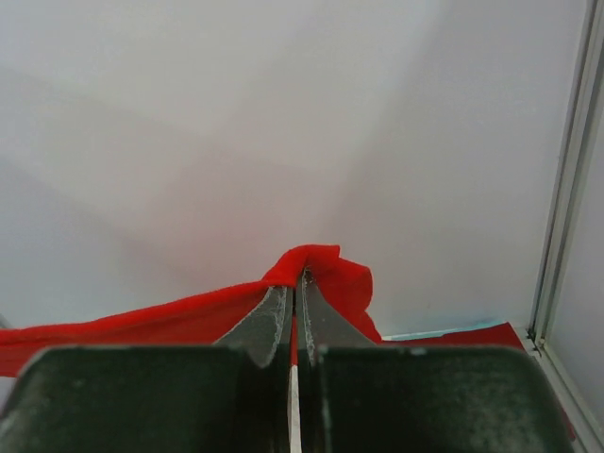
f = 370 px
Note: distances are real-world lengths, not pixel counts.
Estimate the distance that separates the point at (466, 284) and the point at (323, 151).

approx 397 millimetres

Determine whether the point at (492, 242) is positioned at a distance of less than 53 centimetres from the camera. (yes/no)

no

